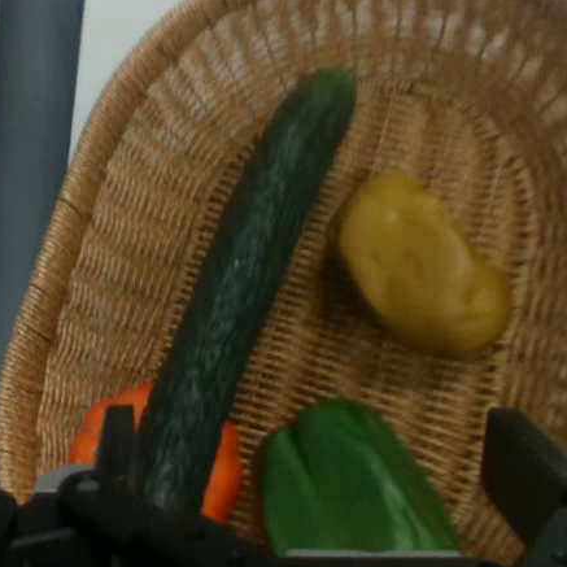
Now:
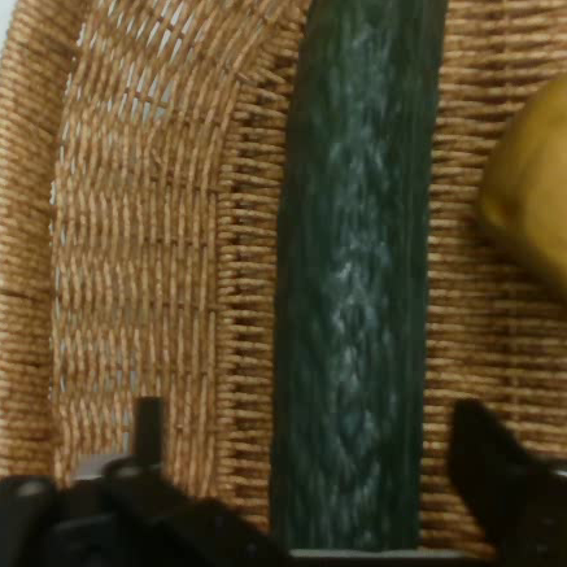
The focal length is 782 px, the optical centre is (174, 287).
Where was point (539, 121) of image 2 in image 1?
[361, 190]
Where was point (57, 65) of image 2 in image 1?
[135, 100]
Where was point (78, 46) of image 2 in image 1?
[149, 94]
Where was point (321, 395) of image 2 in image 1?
[217, 287]
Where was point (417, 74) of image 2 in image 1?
[314, 155]
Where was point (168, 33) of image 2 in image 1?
[199, 103]
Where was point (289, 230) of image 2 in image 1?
[228, 212]
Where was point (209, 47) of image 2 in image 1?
[220, 118]
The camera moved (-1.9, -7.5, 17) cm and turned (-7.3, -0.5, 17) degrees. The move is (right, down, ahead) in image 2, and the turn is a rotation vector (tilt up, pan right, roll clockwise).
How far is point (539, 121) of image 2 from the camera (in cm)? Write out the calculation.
Same point in image 1: (361, 190)
Lens distortion: small
With the camera's turn undone = (361, 190) rotated by (7.3, 0.5, -17) degrees = (321, 34)
Parallax in x = 321 - 539 = -218 px
Pixels from centre = 321 - 174 = 147 px
Depth = (focal length × move right - pixels from centre × move ahead) / parallax = (782 × (-1.9) - 147 × 17) / (-218) = (-1485.8 - 2499) / (-218) = -3984.8 / (-218) = 18.3 cm
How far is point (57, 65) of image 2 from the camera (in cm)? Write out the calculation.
Same point in image 1: (135, 100)
Lens distortion: small
With the camera's turn undone = (135, 100) rotated by (7.3, 0.5, -17) degrees = (70, 12)
Parallax in y = 12 - 65 = -53 px
Pixels from centre = 12 - 287 = -275 px
Depth = (focal length × move down - pixels from centre × move ahead) / parallax = (782 × (-7.5) - (-275) × 17) / (-53) = (-5865 - (-4675)) / (-53) = -1190 / (-53) = 22.5 cm
